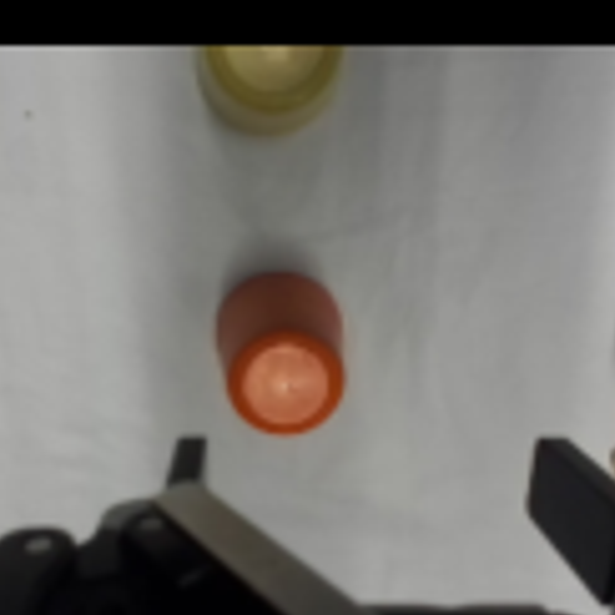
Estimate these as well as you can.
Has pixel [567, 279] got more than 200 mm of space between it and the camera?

yes

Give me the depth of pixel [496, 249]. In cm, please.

roughly 37.3 cm

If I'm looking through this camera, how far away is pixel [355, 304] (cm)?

roughly 37.4 cm

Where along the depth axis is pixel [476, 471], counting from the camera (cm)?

roughly 41.1 cm

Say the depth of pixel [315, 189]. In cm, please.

roughly 35.4 cm

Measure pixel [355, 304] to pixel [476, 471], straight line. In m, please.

roughly 0.144 m

